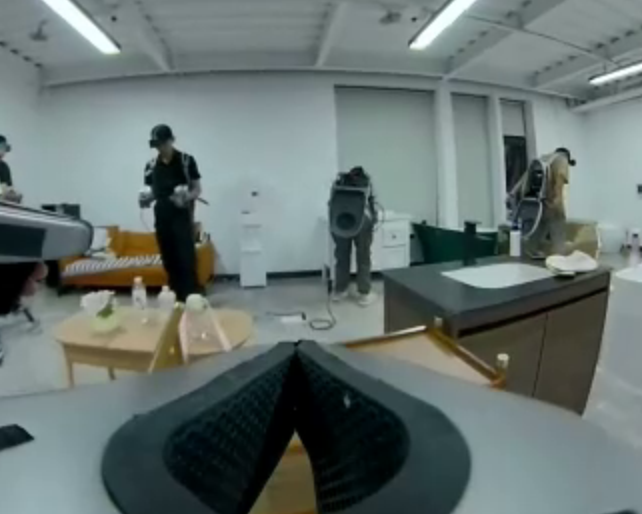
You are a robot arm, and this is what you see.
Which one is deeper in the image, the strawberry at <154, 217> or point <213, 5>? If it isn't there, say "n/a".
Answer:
n/a
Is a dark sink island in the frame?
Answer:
Yes
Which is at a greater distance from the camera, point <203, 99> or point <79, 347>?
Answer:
point <203, 99>
